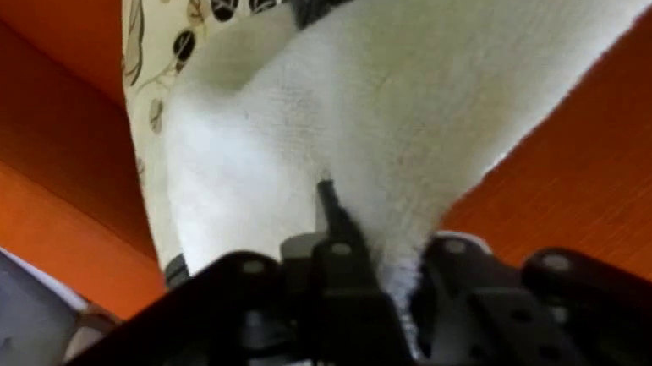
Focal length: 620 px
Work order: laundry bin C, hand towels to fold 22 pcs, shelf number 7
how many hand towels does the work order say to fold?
The work order says to fold 22 pcs.
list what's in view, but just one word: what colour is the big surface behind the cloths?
Orange
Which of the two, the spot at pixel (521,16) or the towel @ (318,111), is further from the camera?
towel @ (318,111)
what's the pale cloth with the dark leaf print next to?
It's next to the plain white fuzzy cloth, partly covered by it.
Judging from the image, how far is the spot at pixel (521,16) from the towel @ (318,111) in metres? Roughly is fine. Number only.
0.06
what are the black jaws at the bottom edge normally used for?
Gripping and picking things up.
